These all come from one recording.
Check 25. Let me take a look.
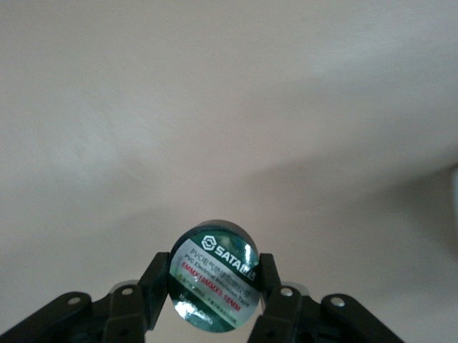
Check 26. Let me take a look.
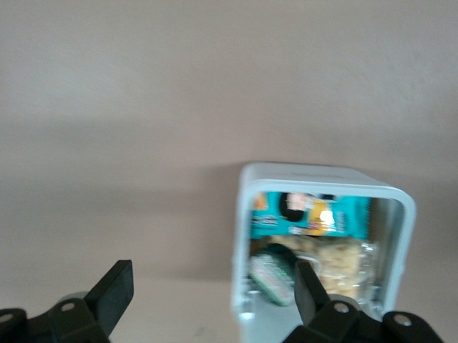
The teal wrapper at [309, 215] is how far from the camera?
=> 24.5 cm
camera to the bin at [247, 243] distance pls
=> 24.5 cm
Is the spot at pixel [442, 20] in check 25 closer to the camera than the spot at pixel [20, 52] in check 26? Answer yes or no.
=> yes
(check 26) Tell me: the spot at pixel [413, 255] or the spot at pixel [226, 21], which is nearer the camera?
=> the spot at pixel [226, 21]
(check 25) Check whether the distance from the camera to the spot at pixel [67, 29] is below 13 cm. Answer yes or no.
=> no
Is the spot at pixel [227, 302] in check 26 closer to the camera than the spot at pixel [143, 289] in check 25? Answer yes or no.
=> no
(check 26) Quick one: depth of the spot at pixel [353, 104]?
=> 32.5 cm
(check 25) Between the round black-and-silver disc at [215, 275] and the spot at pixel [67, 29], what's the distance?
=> 27.1 cm
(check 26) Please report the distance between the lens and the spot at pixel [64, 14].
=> 31.3 cm
